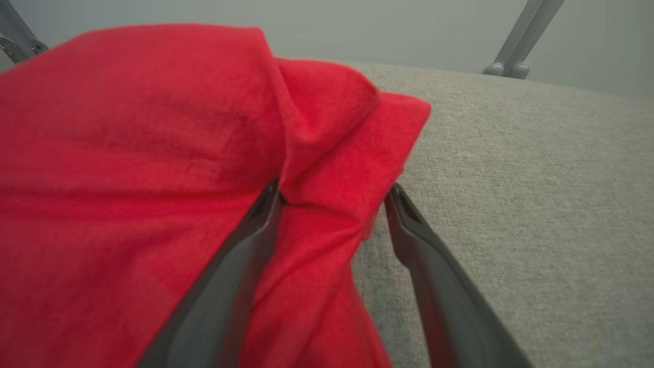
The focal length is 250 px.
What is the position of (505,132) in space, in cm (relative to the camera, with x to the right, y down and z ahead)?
(10.7, -2.7, 14.5)

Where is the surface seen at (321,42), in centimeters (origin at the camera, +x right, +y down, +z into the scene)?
(-0.9, -23.6, 43.2)

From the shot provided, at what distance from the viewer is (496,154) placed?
5.28 inches

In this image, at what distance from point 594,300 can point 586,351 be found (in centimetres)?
2.1

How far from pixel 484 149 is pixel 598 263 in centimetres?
7.0

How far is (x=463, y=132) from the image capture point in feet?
0.468

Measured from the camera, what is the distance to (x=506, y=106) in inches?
6.30

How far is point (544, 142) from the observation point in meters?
0.142

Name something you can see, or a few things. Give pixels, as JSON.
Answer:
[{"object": "garment", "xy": [128, 128]}]

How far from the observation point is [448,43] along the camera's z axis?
45.5 centimetres

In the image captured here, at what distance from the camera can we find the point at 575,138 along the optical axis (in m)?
0.146

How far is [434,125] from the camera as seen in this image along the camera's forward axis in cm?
14.5

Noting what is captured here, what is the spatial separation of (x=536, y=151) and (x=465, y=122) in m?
0.042

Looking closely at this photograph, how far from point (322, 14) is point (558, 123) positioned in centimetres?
36.6

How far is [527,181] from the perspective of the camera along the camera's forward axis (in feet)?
0.409
